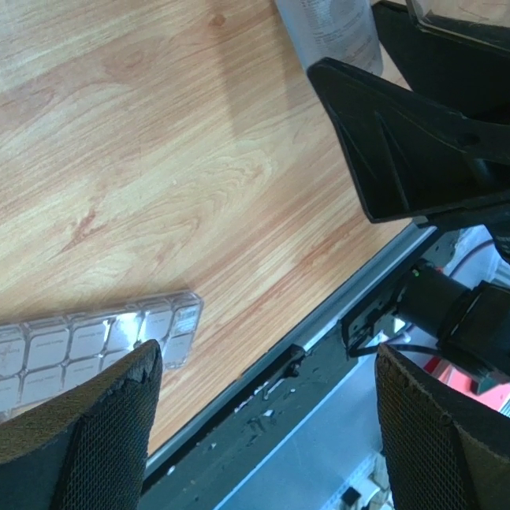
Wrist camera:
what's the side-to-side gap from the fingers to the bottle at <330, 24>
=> right by 2.8 centimetres
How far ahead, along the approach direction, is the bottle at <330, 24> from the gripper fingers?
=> about 16.6 centimetres
